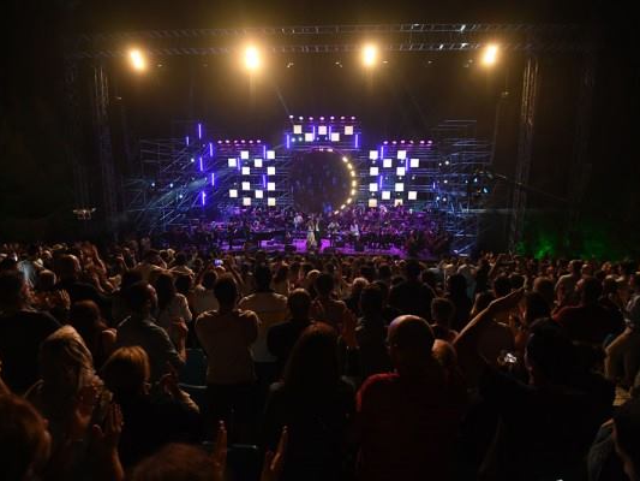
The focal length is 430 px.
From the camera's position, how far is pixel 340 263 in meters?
9.76

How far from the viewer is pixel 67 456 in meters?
1.66

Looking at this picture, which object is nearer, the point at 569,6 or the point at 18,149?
the point at 569,6

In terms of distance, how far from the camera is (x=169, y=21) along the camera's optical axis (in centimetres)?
1267

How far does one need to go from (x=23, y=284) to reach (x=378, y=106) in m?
21.9

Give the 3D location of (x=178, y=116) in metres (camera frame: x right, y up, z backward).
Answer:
(-7.38, 6.47, -22.55)

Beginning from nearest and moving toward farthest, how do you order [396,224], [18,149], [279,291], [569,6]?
[279,291]
[569,6]
[18,149]
[396,224]

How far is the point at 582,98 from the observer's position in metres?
13.7

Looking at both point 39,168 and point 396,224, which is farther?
point 396,224

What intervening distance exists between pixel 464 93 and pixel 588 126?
8.27m

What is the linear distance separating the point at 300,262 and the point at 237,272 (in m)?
1.30

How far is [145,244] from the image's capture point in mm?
16051

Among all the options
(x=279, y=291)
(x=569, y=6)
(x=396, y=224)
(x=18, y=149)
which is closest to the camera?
(x=279, y=291)

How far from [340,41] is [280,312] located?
12214 millimetres

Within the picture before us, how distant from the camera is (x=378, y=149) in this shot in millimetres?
22076

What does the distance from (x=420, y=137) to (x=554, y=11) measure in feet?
32.9

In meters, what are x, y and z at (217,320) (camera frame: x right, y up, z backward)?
(-0.80, -0.63, -3.39)

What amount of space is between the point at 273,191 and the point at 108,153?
9529 mm

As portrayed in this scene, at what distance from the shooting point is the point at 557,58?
16.0 metres

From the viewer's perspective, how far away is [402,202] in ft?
72.1

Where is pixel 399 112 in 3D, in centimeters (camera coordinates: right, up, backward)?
(422, 680, -2308)

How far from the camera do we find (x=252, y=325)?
3412mm

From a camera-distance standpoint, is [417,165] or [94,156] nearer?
[94,156]
